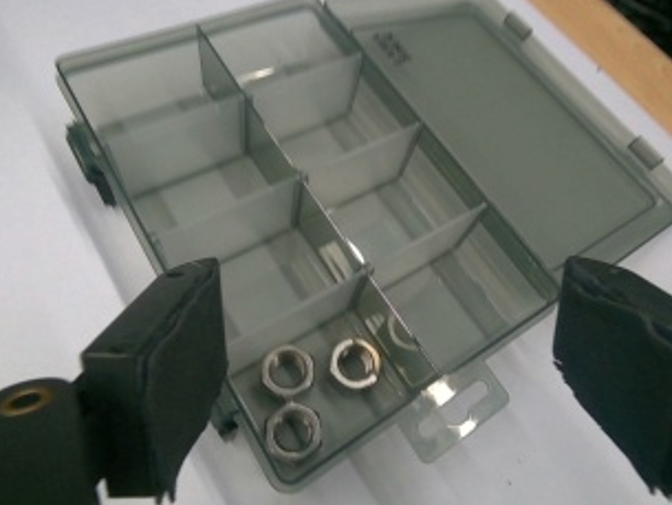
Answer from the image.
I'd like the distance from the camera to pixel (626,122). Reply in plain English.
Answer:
The depth of pixel (626,122) is 11.6 in.
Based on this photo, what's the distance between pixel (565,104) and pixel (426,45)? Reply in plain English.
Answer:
A string stretched from pixel (565,104) to pixel (426,45) would measure 3.6 in.
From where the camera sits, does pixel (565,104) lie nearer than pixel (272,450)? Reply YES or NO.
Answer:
NO
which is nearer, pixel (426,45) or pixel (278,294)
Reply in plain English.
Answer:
Weighing pixel (426,45) against pixel (278,294) for camera distance, the nearer is pixel (278,294).
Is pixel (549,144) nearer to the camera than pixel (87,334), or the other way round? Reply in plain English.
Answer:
Checking pixel (87,334) against pixel (549,144), the one with less depth is pixel (87,334).
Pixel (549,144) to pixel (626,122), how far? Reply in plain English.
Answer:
The Euclidean distance from pixel (549,144) to pixel (626,122) measures 2.5 in.
